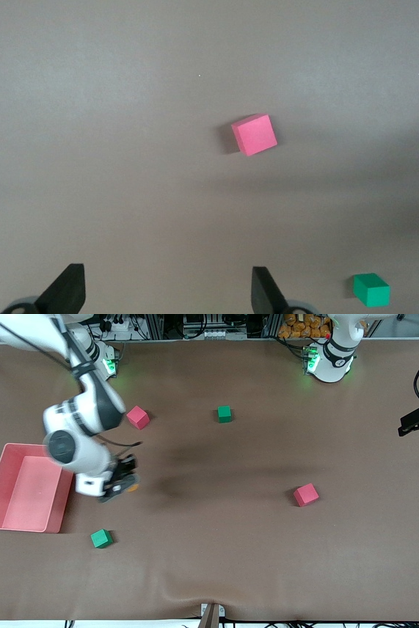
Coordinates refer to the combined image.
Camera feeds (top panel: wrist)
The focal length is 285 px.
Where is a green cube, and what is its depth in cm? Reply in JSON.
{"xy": [371, 289], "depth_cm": 61.4}
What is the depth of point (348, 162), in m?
0.594
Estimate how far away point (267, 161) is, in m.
0.589
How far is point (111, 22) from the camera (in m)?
0.518
